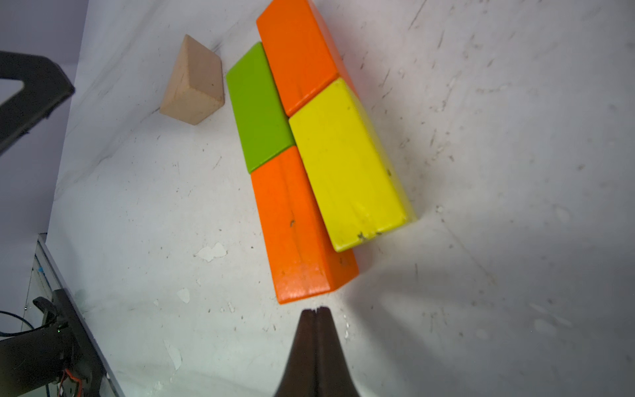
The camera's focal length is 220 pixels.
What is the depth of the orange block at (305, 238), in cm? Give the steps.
Real size ≈ 5.9 cm
Opposite edges: (283, 152), (320, 293)
Size in the image = sqrt((320 - 283)^2 + (293 - 152)^2) = 146 px
Distance = focal length * real size / size in the image = 220 * 5.9 / 146 = 8.9 cm
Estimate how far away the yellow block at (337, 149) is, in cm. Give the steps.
Real size ≈ 5.9 cm
Opposite edges: (314, 97), (376, 235)
Size in the image = sqrt((376 - 314)^2 + (235 - 97)^2) = 151 px
Distance = focal length * real size / size in the image = 220 * 5.9 / 151 = 8.6 cm
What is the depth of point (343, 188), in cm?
8.6
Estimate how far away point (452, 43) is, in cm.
9.8
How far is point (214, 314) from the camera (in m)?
0.16
